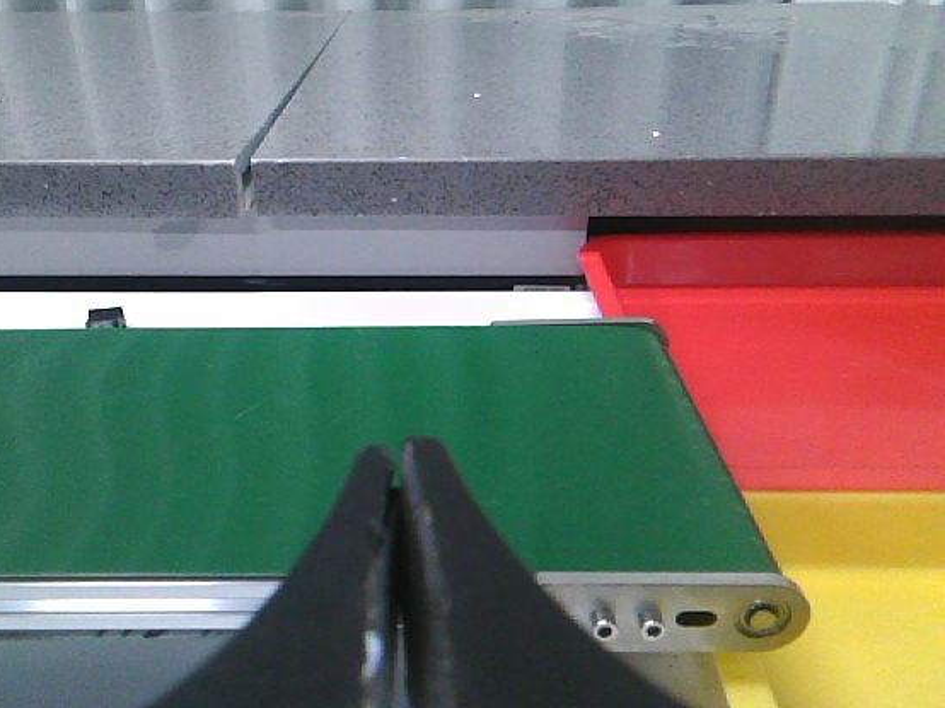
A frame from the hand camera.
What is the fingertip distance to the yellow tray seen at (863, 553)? 11.4 inches
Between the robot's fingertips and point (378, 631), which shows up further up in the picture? the robot's fingertips
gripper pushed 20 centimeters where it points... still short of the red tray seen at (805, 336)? yes
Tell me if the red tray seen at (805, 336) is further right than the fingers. yes
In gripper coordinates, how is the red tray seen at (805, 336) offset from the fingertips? right 9.3 inches, down 5.3 inches, forward 14.0 inches
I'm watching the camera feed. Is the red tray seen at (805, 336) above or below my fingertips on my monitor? above
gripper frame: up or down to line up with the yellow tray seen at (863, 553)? down
